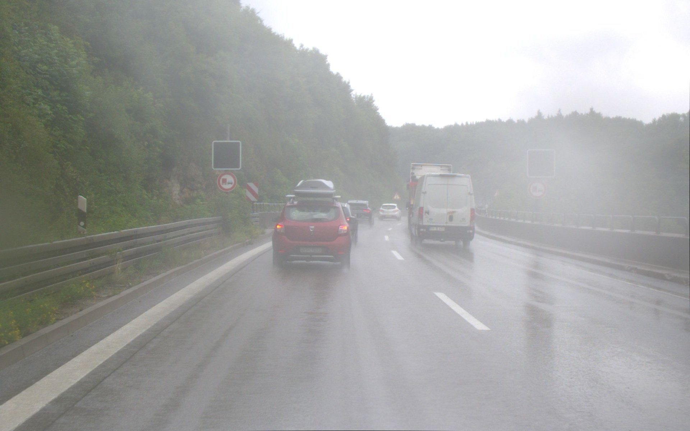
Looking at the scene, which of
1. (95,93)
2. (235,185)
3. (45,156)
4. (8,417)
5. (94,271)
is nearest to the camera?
(8,417)

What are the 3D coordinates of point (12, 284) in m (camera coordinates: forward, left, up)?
(13.50, 3.63, -0.80)

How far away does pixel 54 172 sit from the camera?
2705cm

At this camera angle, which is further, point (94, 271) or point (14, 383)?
point (94, 271)

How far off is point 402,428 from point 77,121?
2500 cm

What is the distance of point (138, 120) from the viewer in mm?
38462

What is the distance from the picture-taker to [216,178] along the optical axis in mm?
46701

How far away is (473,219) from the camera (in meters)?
41.6

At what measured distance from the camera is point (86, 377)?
34.6 ft

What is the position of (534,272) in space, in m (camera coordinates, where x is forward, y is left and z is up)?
(48.04, -7.47, -2.38)

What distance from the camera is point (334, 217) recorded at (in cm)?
2618

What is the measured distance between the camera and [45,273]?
15.1m

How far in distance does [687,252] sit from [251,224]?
2300cm

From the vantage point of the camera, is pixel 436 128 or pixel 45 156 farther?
pixel 436 128

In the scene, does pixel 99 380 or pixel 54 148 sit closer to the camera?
pixel 99 380

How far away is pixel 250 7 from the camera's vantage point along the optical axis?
46191mm

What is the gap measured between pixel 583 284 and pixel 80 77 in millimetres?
22906

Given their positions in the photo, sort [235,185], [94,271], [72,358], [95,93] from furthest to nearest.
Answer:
[235,185], [95,93], [94,271], [72,358]

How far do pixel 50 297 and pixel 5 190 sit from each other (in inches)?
262

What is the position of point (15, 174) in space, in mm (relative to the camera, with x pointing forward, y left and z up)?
(21315, 5664, 638)

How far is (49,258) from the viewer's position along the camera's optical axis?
15.5 meters

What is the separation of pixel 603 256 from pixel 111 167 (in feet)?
68.0

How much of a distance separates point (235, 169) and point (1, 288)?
33827 millimetres
